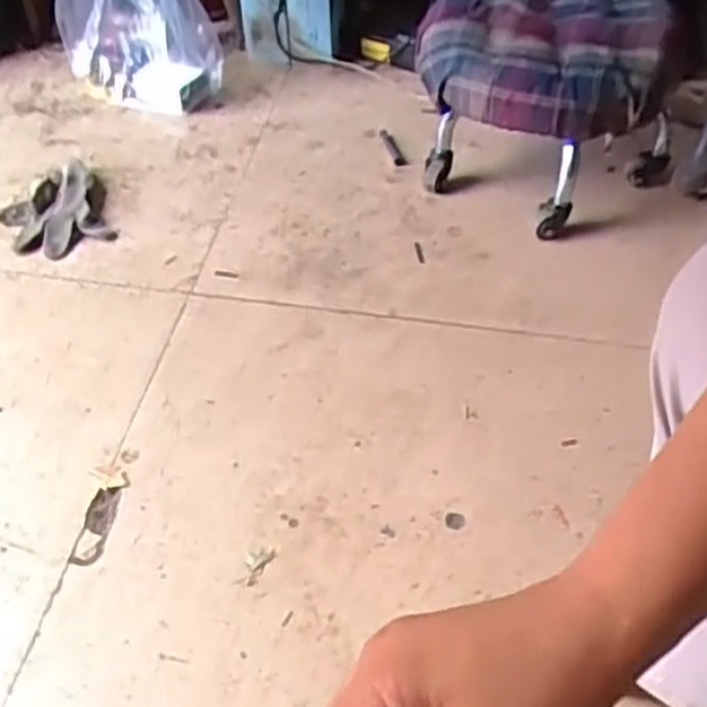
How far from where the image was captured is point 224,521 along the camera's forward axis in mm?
846

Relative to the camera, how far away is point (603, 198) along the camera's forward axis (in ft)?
3.89

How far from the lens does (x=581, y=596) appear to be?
0.30m

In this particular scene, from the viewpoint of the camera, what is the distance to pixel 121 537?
0.83 metres

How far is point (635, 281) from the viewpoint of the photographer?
3.549 ft

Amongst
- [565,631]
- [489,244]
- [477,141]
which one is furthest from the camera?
[477,141]

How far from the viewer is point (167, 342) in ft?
3.30

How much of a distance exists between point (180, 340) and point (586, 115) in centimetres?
56.0

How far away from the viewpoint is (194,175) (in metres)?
1.26

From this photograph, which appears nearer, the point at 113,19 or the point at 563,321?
the point at 563,321

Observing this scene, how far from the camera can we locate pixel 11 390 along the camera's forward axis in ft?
3.18

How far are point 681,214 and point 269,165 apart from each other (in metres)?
0.61

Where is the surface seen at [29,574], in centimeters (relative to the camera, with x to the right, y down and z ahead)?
(-30.9, 21.1, 81.8)

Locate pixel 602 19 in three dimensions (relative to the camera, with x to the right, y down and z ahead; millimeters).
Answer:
(333, -447, 1119)

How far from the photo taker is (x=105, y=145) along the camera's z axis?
129.7cm

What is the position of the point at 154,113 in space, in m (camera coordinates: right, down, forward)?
(-0.323, -0.389, 1.373)

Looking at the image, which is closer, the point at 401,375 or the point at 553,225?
the point at 401,375

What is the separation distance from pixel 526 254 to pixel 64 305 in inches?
23.33

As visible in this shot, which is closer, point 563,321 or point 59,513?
point 59,513

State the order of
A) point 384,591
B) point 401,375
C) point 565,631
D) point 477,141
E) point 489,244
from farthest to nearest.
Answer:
point 477,141, point 489,244, point 401,375, point 384,591, point 565,631

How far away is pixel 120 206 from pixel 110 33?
0.40m

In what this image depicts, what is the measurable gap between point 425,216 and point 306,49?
0.44m

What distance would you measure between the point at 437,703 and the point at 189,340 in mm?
770
